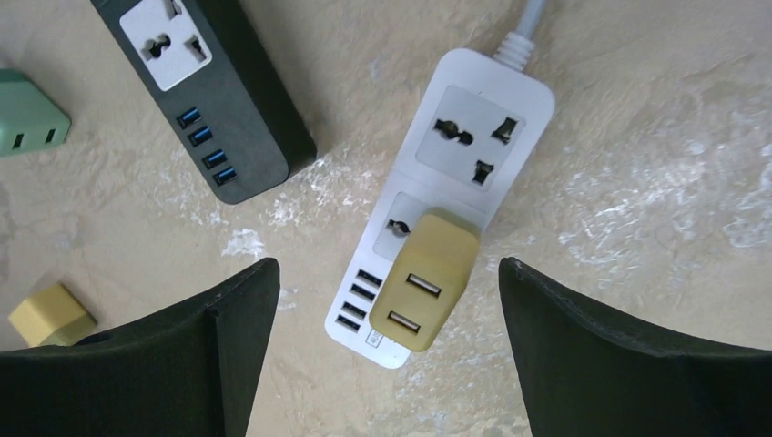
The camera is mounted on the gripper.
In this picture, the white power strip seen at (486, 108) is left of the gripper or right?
right
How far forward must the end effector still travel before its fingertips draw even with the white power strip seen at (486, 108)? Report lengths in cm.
around 5.0 centimetres
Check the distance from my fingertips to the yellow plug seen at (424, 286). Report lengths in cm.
around 1.6 centimetres
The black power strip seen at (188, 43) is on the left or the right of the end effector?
left
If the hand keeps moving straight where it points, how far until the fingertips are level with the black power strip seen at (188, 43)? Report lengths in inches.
around 3.4 inches
